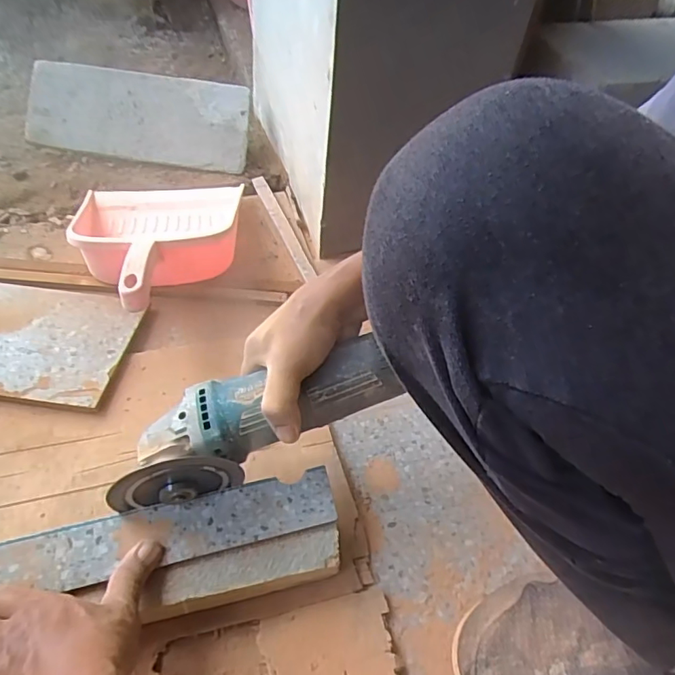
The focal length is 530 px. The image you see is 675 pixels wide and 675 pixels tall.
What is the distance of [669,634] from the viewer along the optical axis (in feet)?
1.092

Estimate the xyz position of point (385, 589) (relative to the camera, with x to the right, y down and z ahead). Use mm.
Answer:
(42, 223, 466)

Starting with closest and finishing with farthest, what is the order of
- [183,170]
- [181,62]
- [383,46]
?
[383,46] → [183,170] → [181,62]

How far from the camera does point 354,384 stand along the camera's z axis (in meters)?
0.421

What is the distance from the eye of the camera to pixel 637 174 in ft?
0.567

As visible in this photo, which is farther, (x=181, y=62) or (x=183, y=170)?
(x=181, y=62)

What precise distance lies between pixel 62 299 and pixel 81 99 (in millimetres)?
368

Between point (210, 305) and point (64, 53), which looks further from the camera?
point (64, 53)

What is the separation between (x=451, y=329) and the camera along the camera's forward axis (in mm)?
195

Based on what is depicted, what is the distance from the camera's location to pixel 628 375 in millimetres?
177

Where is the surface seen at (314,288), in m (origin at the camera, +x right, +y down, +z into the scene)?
(-0.019, -0.039, 0.418)

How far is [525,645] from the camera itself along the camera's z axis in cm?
40.4

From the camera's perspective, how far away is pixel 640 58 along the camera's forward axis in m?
0.730

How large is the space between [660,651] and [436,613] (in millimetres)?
173

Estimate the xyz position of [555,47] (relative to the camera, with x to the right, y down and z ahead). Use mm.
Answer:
(308, -409, 742)

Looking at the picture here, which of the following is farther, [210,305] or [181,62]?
[181,62]

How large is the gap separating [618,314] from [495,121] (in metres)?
0.077

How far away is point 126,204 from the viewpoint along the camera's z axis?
2.491ft

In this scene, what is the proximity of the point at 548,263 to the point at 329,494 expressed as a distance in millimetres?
334

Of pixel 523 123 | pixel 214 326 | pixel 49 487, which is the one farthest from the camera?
pixel 214 326

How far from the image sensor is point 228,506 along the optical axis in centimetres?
44.3

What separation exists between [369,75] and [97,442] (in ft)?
1.589

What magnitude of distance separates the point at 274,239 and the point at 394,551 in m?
0.448
